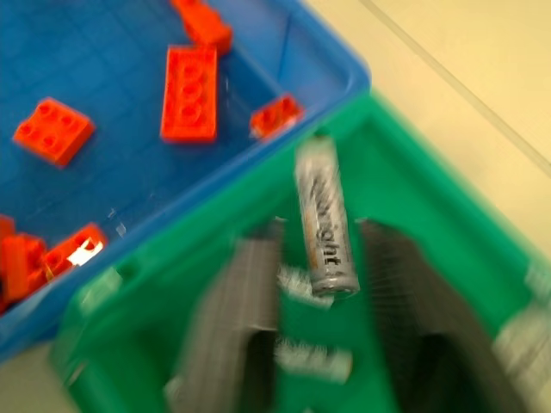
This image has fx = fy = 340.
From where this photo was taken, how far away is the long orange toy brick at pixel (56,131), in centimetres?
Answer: Close to 19.9 cm.
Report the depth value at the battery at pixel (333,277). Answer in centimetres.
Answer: Its depth is about 10.2 cm.
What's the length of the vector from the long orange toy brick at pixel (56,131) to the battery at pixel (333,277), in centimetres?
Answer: roughly 18.7 cm
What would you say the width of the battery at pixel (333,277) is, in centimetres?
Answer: Around 1.6 cm, I'd say.
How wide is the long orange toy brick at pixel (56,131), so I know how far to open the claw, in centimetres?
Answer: Something like 3.3 cm.
